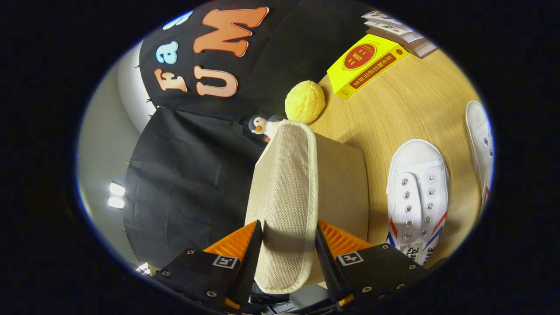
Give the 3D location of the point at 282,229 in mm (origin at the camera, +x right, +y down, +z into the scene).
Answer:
(-3, 71, 121)

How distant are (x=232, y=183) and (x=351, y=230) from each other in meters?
0.973

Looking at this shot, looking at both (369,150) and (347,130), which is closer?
(369,150)

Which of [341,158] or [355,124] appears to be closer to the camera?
[341,158]

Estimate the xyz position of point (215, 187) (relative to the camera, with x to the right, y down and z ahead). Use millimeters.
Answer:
(-511, 201, 955)

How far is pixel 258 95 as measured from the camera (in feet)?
2.552

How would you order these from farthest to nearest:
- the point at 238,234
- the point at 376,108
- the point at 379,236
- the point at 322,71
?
the point at 322,71, the point at 376,108, the point at 379,236, the point at 238,234

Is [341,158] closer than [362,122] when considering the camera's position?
Yes

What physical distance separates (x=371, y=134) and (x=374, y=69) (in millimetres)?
186

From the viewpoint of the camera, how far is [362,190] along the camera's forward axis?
201 mm

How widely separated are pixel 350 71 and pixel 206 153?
3.547 ft

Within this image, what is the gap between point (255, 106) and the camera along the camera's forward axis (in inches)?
35.03

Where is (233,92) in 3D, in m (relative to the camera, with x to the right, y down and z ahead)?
(-0.323, -0.514, 0.761)

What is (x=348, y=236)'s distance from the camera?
97 millimetres

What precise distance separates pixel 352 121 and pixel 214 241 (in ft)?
3.792

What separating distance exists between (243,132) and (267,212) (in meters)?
1.060

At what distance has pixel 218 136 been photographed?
106.1cm

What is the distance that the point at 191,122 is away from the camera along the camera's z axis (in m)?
1.003

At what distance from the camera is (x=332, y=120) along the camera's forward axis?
14.99 inches

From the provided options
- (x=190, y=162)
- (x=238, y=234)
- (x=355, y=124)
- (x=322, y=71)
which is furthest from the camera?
(x=190, y=162)

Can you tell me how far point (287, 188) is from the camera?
0.141 metres

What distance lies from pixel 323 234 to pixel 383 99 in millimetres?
293

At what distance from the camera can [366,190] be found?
207mm
